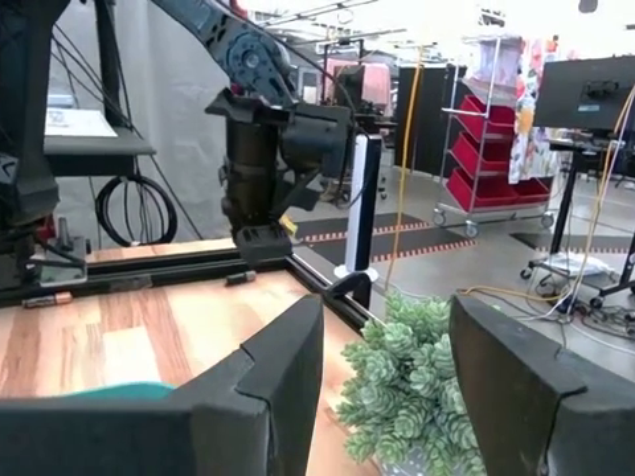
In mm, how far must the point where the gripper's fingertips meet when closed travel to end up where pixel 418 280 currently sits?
2898

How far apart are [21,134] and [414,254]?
10.344ft

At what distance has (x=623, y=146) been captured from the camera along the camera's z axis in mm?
2321

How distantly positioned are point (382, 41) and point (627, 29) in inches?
101.90

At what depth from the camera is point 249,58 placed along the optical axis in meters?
0.420

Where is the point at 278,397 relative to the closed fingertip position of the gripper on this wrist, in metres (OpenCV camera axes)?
(-0.023, 0.006, -0.042)

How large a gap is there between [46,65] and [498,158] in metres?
3.973

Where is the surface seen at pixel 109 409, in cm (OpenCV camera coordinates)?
(-1.7, 1.4, 3.6)

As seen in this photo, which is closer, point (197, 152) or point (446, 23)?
point (197, 152)

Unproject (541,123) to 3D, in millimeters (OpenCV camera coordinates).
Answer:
(1472, -752, 2717)

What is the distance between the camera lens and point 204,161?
226.5 cm

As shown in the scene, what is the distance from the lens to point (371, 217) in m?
2.762

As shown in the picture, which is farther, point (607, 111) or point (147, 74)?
point (607, 111)

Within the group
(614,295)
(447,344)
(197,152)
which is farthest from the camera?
(614,295)

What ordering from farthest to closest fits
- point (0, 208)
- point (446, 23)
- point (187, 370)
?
point (446, 23)
point (0, 208)
point (187, 370)

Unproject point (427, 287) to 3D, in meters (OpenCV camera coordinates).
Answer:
(0.740, 0.331, 2.825)

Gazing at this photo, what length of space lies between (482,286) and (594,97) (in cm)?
135.9

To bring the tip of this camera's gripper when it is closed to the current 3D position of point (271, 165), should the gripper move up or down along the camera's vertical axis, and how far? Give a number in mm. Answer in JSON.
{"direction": "up", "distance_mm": 99}

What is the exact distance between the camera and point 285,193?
1.661 ft

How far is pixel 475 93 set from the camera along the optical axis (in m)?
3.641

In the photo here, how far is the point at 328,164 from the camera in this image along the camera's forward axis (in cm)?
45.6

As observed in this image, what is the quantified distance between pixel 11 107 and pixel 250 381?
54.4cm

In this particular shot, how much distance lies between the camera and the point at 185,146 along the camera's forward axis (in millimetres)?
2193

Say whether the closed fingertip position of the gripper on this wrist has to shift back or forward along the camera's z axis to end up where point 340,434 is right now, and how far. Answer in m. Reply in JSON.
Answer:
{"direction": "forward", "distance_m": 0.254}

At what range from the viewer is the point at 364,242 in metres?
2.802

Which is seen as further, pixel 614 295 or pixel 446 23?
pixel 446 23

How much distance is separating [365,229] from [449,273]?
79.7 cm
